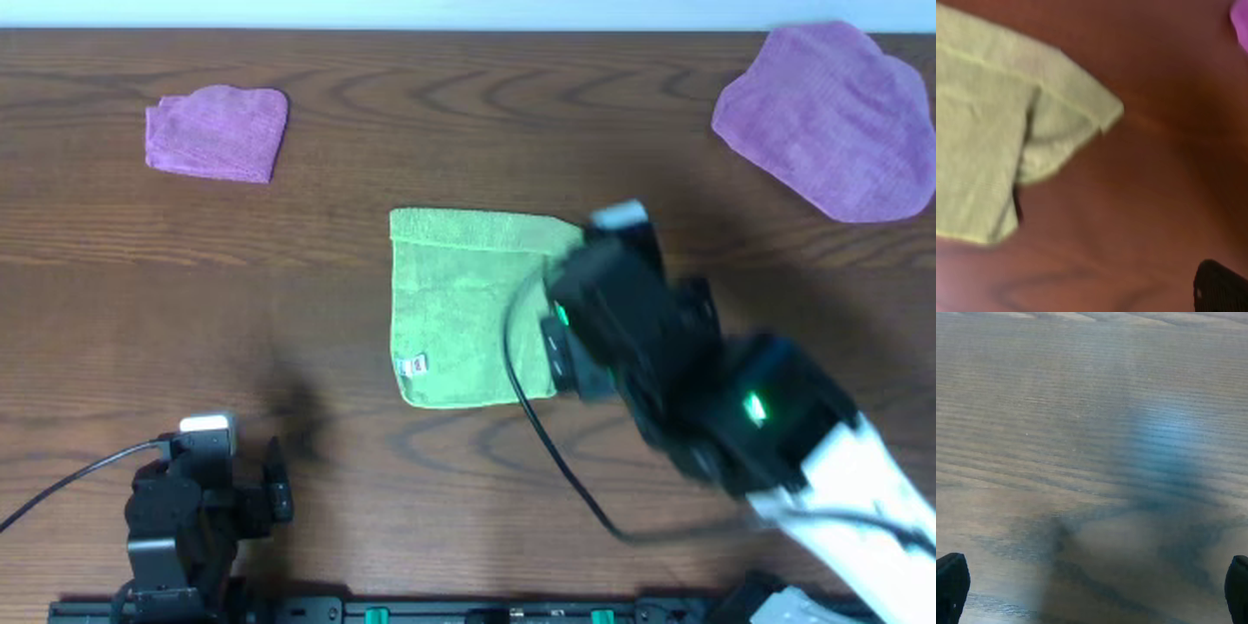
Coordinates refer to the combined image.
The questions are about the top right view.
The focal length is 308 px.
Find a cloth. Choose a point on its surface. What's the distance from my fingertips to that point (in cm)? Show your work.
Where the fingertips would meet: pixel (1057, 281), depth ≈ 9.5 cm
Cloth: pixel (948, 142), depth ≈ 34.0 cm
Forward = object depth - fingertip depth = 34.0 - 9.5 = 24.5 cm
Right of the fingertips ≈ -12.1 cm
Down from the fingertips ≈ -6.4 cm
Total distance = sqrt(forward^2 + right^2 + down^2) = sqrt(24.5^2 + (-12.1)^2 + (-6.4)^2) = 28.1 cm
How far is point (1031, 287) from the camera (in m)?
0.332
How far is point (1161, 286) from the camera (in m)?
0.351
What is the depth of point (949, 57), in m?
0.355
